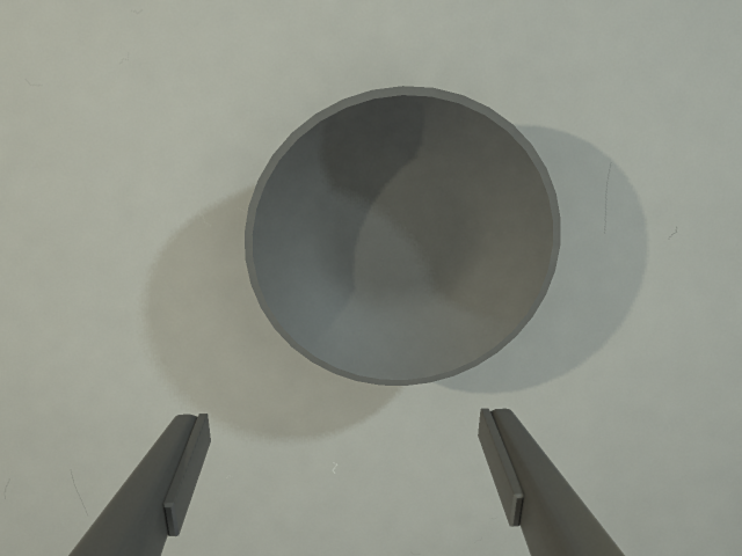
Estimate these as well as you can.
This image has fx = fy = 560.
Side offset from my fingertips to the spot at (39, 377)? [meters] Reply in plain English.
Something like 0.15m to the left.
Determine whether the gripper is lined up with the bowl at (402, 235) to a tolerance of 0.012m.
No.
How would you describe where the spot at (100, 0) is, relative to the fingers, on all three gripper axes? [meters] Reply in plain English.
Go 0.09m to the left, 0.10m up and 0.13m forward.
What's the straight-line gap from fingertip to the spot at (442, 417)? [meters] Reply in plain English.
About 0.17m from the spot at (442, 417).
